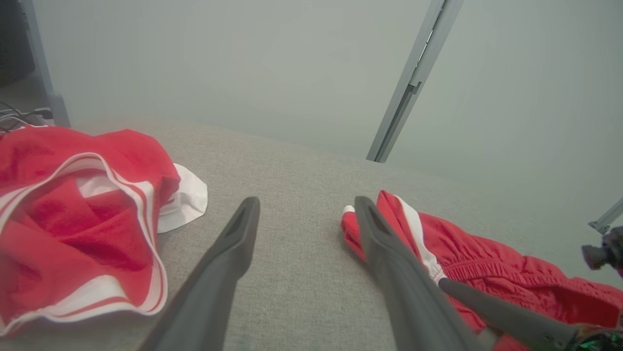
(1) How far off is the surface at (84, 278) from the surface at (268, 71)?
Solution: 24.0 in.
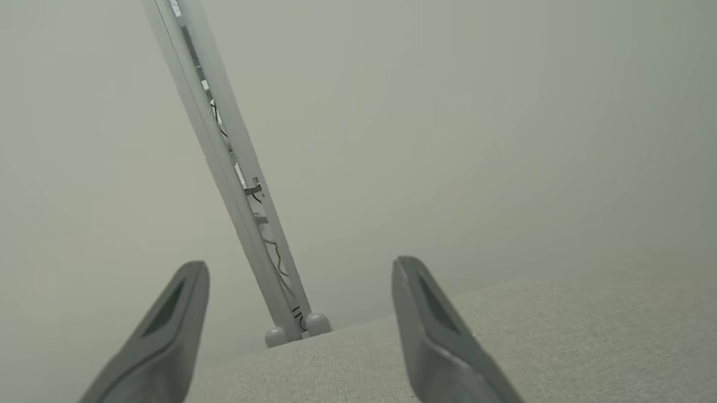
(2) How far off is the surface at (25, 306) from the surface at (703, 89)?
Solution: 44.3 in.
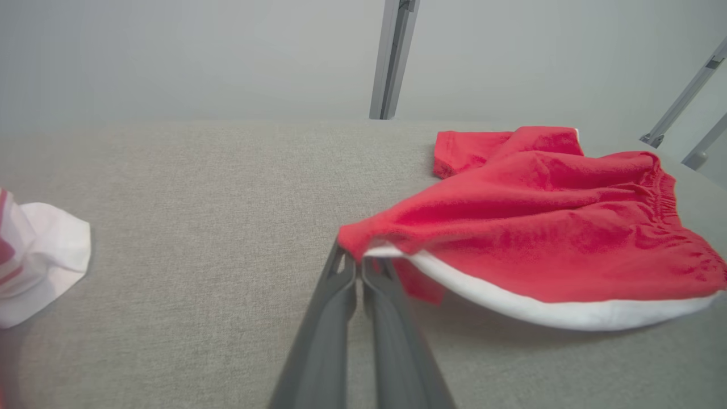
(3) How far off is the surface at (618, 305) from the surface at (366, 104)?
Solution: 24.0 in.
